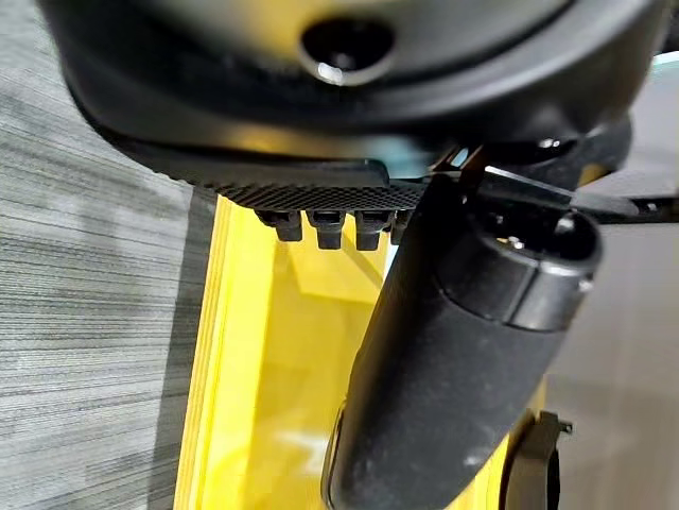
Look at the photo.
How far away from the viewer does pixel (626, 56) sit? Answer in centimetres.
4.2
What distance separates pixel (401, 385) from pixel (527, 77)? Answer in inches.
2.2
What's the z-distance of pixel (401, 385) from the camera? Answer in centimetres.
6.5
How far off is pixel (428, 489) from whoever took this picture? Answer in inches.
3.0
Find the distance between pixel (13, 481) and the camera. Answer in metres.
0.485
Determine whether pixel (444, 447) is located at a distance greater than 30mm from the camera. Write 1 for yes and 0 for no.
1
